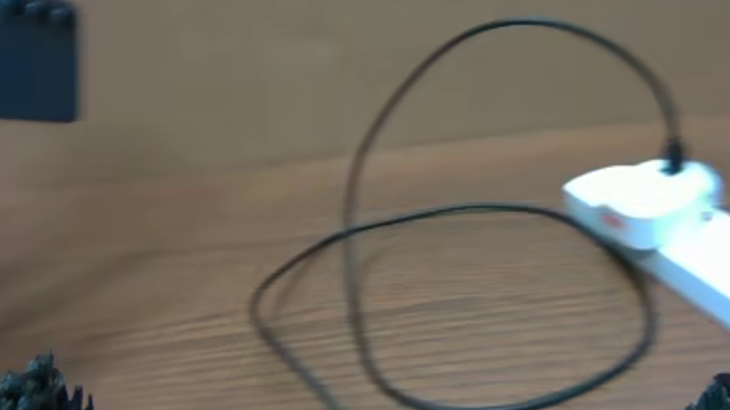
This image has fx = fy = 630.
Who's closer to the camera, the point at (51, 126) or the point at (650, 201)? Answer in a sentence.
Of the two, the point at (51, 126) and the point at (650, 201), the one nearest the camera is the point at (650, 201).
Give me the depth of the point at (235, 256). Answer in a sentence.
The estimated depth of the point at (235, 256) from the camera is 51.7 centimeters.
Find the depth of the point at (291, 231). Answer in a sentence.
The estimated depth of the point at (291, 231) from the camera is 53.6 centimeters.
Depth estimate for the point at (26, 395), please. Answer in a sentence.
The estimated depth of the point at (26, 395) from the camera is 8.4 centimeters.
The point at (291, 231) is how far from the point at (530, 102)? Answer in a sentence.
The distance of the point at (530, 102) from the point at (291, 231) is about 26.0 centimeters.
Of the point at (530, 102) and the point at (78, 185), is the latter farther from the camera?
yes
